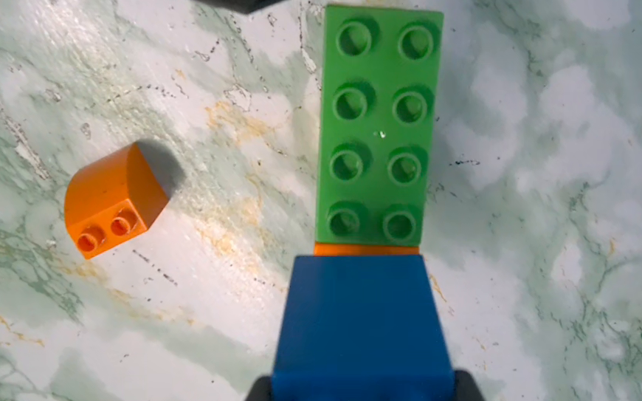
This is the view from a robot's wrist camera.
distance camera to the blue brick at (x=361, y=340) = 0.095m
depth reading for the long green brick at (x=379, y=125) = 0.126m
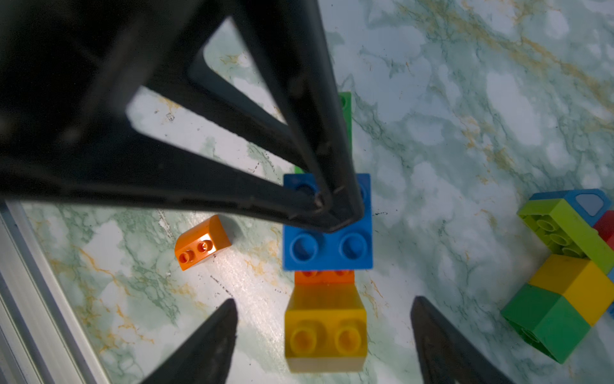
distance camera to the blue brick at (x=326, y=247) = 0.071m
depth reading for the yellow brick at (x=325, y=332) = 0.076m
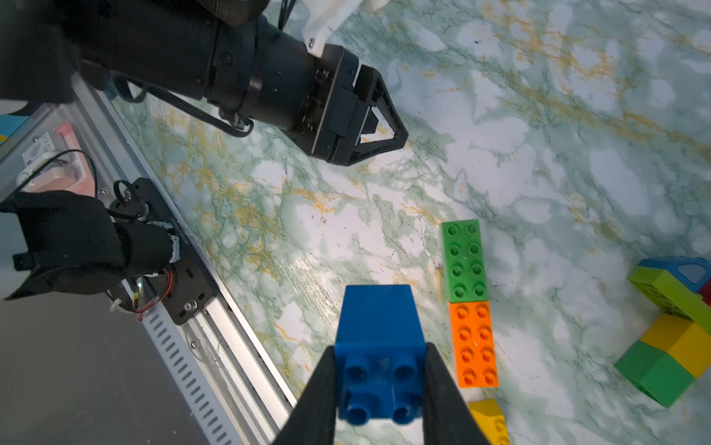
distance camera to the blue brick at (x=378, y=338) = 0.085m
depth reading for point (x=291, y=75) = 0.158m
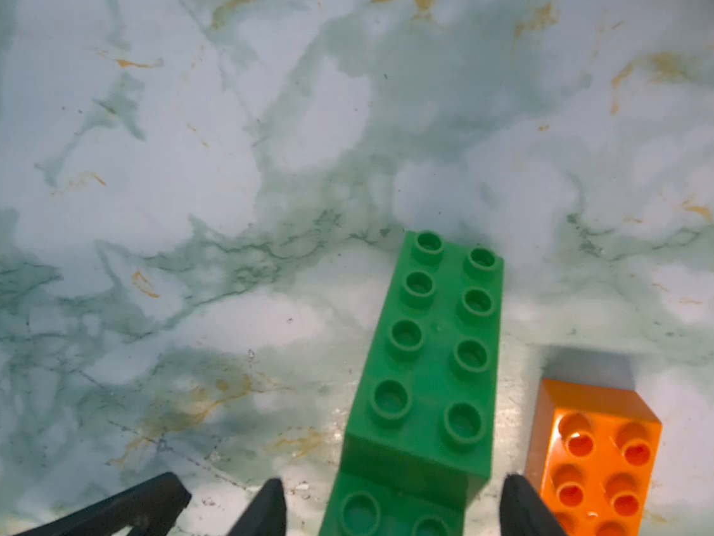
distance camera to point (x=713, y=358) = 0.133m
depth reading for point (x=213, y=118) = 0.148m
